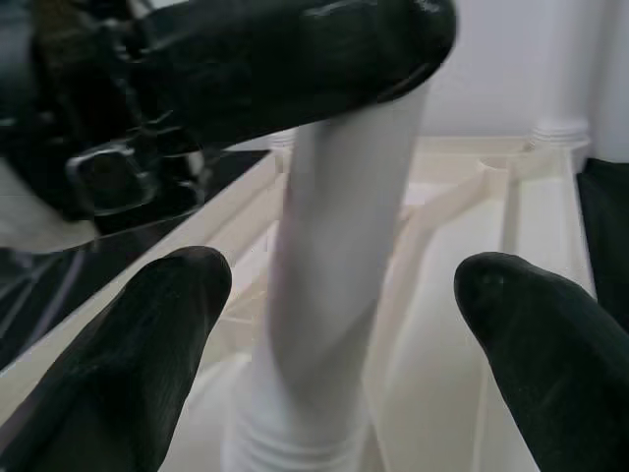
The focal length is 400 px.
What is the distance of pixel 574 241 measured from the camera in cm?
26.8

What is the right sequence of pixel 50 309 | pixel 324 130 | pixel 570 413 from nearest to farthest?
pixel 570 413 < pixel 324 130 < pixel 50 309

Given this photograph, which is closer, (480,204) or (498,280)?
(498,280)

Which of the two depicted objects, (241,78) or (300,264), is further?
(300,264)

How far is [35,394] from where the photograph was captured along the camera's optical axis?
5.5 centimetres

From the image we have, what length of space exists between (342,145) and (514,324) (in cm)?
5.1

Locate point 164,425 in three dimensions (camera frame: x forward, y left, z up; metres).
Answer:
(0.065, 0.025, -0.033)

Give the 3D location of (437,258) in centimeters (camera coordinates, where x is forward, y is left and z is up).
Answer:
(31.1, -10.0, -2.5)

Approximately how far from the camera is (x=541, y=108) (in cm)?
41.3

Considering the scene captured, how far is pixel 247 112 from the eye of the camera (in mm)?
72

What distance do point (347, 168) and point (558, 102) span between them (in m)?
0.407

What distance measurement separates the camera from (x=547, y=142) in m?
0.403

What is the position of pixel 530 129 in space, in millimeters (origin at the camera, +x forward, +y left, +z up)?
(430, -241, 107)

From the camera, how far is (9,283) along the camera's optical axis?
0.403 metres

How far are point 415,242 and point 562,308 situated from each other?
0.883 ft

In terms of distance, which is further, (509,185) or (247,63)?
(509,185)

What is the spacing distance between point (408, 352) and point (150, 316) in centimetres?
19.0

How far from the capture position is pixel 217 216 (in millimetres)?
418

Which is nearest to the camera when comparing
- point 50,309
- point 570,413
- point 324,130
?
point 570,413

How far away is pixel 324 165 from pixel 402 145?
0.058 feet

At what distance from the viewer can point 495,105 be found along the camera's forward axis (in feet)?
1.451

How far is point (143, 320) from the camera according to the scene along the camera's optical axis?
63mm
